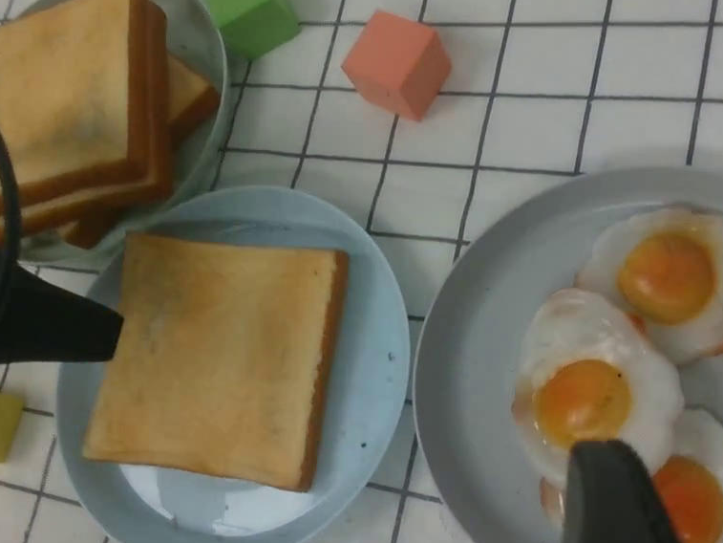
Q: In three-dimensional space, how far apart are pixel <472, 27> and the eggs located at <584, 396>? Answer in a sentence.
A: In the real scene, pixel <472, 27> and the eggs located at <584, 396> are separated by 21.0 centimeters, point to point.
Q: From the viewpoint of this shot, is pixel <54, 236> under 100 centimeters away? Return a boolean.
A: true
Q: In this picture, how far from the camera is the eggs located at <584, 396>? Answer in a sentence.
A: From the lens, the eggs located at <584, 396> is about 34.9 centimeters away.
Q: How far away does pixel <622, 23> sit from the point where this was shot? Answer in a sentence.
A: Measured from the camera, pixel <622, 23> is 42.4 centimeters away.
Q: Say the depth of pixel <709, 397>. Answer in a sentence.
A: The distance between the lens and pixel <709, 397> is 34.9 centimeters.
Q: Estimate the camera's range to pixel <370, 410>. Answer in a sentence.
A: Pixel <370, 410> appears at a camera distance of 40.1 centimeters.
